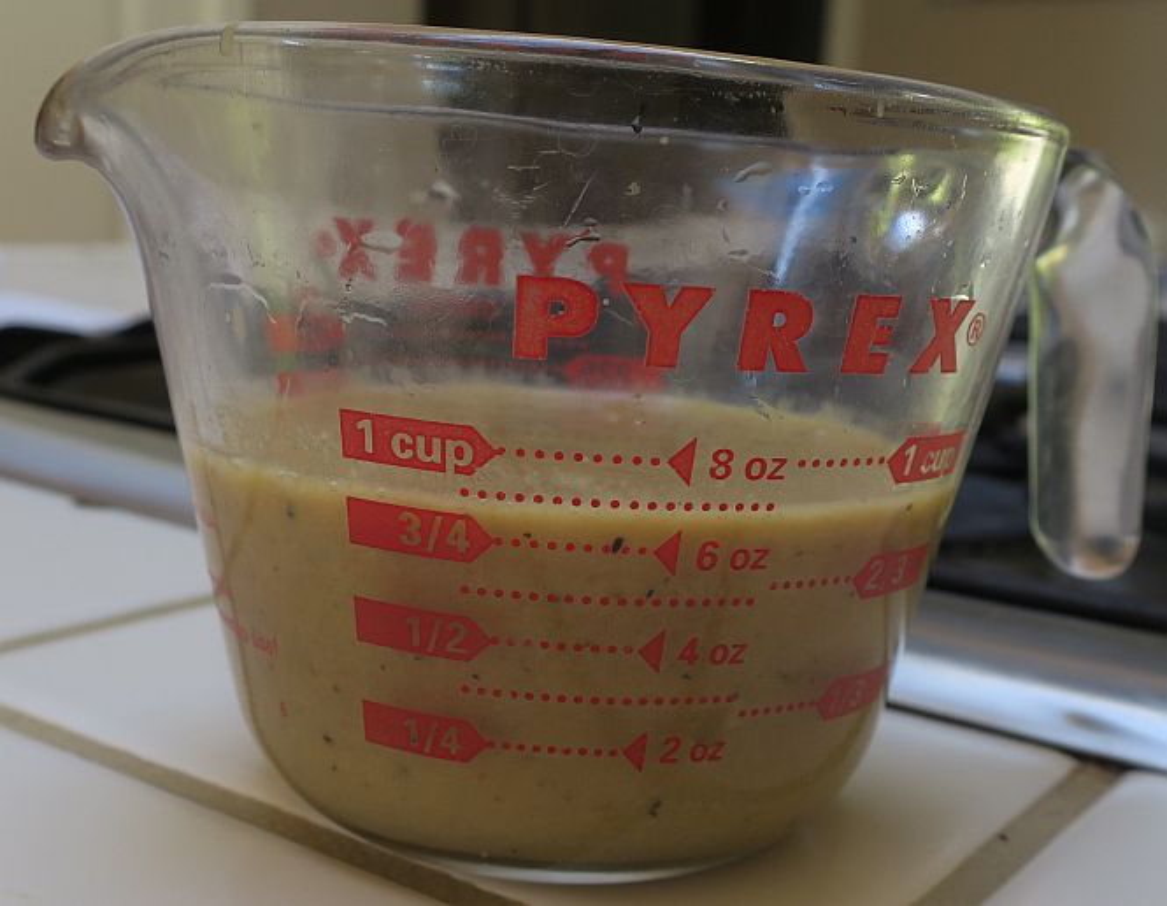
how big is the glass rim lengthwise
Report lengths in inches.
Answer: 4.0
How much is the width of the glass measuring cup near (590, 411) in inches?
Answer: 3.5
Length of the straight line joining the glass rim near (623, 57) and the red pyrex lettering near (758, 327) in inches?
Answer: 1.3
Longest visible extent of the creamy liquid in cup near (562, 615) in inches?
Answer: 2.9
